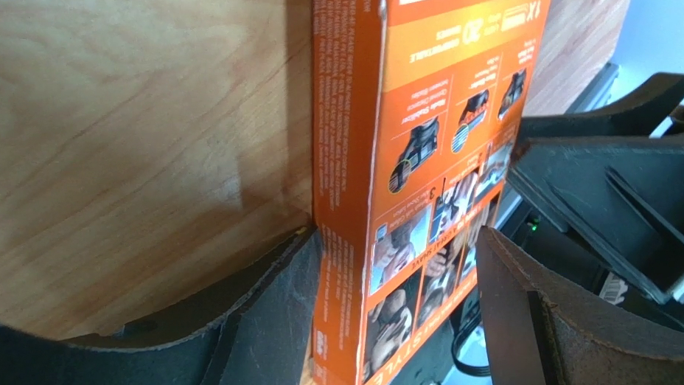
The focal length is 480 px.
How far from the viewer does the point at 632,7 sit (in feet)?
1.607

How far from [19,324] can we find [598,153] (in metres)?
0.169

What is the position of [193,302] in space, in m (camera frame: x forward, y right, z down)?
(0.092, -0.027, 0.020)

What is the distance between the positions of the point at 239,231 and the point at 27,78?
0.200 feet

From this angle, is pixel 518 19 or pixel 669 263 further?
pixel 669 263

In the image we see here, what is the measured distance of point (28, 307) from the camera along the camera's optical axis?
9.1cm

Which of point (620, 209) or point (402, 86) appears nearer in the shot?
point (402, 86)

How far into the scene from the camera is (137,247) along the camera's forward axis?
10.4 cm

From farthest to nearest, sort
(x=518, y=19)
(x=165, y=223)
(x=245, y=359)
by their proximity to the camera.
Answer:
(x=518, y=19) → (x=165, y=223) → (x=245, y=359)

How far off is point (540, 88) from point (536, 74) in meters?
0.021

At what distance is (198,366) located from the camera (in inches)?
2.60

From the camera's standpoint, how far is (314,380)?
188mm

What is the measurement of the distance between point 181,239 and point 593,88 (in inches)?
19.98

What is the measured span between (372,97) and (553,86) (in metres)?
0.266

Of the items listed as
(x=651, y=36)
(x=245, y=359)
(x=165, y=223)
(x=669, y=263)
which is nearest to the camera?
(x=245, y=359)

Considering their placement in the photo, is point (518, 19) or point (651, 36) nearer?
point (518, 19)

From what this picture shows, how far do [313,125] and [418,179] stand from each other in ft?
0.114

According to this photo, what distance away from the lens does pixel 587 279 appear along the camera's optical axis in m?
0.334

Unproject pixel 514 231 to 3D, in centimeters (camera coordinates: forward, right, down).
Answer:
(36.0, 13.4, 3.0)

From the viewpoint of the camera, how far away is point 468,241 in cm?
20.0

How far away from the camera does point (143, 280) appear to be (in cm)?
10.9

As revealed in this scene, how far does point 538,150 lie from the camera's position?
6.38 inches

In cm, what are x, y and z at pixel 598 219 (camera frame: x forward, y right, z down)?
(16.9, 9.6, 1.0)
